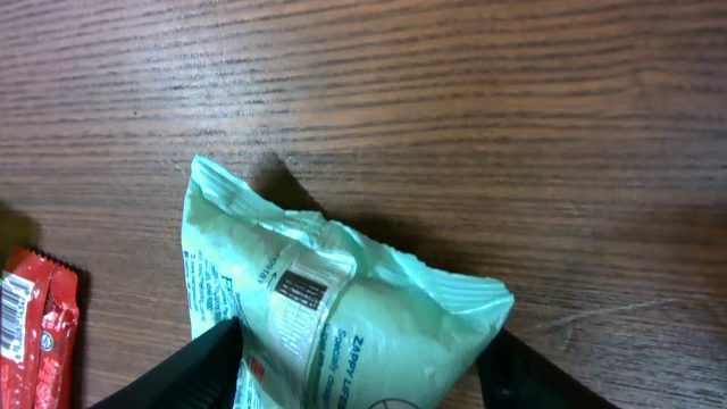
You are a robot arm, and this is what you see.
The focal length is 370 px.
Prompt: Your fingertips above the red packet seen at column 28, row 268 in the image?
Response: No.

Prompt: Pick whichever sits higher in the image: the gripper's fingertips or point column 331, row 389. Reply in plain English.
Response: The gripper's fingertips are higher in the image.

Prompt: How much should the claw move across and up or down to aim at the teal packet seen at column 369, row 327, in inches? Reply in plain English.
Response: 0.1 in to the right and 0.7 in up, then it's aligned.

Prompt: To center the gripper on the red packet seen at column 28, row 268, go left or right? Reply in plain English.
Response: It's left for the red packet seen at column 28, row 268.

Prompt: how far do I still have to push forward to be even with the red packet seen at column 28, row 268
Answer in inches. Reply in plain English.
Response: Roughly 1.6 in.

